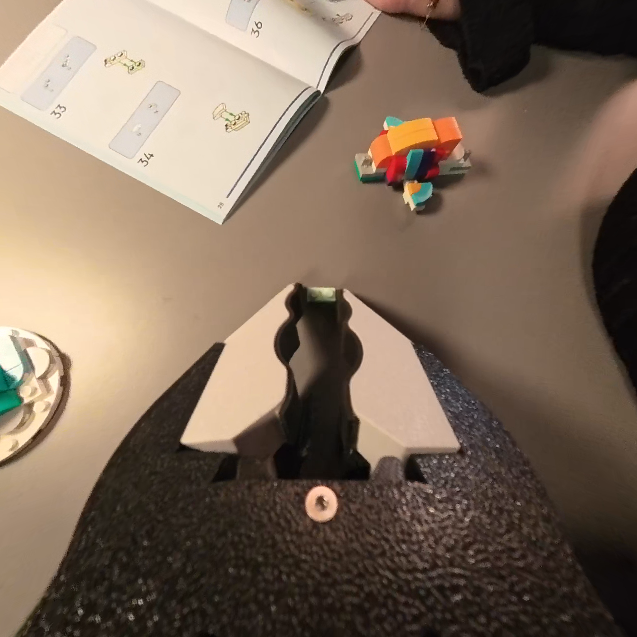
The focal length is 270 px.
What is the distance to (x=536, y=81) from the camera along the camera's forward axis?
8.77 inches

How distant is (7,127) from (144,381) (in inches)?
7.09

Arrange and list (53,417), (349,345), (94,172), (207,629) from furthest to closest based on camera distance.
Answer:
(94,172) > (53,417) > (349,345) > (207,629)

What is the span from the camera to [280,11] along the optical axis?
0.635ft

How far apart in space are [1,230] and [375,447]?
217mm

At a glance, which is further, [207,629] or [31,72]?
[31,72]

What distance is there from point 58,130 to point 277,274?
0.162 m

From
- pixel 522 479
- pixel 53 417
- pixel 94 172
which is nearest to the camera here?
pixel 522 479

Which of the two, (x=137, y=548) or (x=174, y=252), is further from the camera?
(x=174, y=252)

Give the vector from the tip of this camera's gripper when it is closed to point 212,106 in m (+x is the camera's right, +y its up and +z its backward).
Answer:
(-0.069, 0.123, -0.021)

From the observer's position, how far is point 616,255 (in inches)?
6.04

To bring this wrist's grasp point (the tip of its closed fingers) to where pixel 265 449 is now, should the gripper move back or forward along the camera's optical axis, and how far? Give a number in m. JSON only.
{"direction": "back", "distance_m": 0.083}

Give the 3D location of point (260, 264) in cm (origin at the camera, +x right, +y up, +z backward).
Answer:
(-3.4, 3.2, -15.6)

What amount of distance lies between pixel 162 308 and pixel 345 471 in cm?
12.7

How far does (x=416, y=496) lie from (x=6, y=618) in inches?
6.83

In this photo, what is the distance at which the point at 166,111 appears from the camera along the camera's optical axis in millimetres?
170

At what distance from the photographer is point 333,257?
0.162 m

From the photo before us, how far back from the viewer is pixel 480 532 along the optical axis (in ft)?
0.152

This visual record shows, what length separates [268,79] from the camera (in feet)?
0.588

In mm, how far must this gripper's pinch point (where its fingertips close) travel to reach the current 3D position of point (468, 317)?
92

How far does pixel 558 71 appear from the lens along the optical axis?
0.751ft

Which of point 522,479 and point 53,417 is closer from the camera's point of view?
point 522,479

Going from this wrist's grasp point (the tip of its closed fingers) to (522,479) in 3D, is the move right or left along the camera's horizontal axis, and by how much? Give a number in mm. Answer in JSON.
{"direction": "right", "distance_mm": 44}

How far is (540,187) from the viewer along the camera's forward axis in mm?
193

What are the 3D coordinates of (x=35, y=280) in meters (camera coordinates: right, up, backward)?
(-0.149, 0.020, -0.140)

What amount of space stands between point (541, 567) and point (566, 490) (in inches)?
5.59

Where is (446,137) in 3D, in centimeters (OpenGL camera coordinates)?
(7.6, 10.7, -15.8)
